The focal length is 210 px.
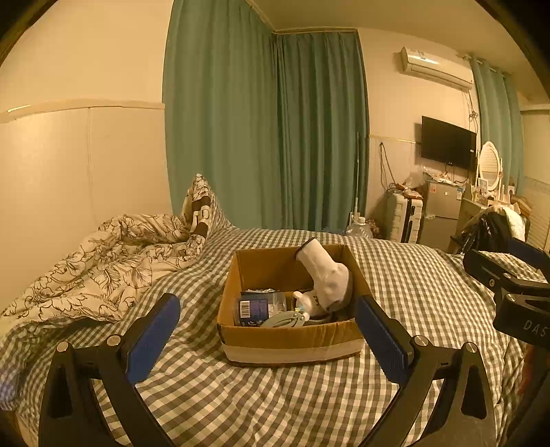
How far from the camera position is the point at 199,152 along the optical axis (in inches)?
38.39

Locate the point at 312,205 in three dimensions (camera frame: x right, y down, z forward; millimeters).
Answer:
(492, -333, 2260)

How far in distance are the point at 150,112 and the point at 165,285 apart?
0.61 metres

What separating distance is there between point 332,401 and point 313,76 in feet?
8.18

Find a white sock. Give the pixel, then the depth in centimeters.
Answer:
[325, 271], 33.6 centimeters

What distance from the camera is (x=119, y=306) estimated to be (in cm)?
35.7

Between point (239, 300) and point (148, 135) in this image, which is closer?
point (239, 300)

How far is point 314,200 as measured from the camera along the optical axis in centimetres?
223.4

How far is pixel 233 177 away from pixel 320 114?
1315 millimetres

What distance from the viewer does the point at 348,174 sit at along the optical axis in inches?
79.82

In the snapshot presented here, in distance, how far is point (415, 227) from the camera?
59.08 inches

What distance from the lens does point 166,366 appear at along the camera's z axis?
217 millimetres

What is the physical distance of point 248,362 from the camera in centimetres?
27.5

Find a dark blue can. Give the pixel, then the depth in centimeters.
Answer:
[254,307], 33.0 centimeters

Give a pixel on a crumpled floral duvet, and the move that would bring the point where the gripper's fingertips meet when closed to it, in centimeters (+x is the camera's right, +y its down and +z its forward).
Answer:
(102, 261), offset (-43.8, 3.3, 30.9)

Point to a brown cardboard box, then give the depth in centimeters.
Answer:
(288, 335), 24.0 centimeters

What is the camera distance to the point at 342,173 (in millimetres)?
2062

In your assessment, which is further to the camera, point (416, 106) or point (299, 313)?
point (416, 106)

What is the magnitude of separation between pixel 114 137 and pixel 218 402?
69.9cm

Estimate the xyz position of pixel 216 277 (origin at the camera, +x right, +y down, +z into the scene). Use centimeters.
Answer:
(-11.7, 9.7, 47.9)

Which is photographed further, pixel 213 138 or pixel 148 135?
pixel 213 138

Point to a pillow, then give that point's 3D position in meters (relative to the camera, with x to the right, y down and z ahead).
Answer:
(199, 206), at (-0.189, -0.083, 0.569)
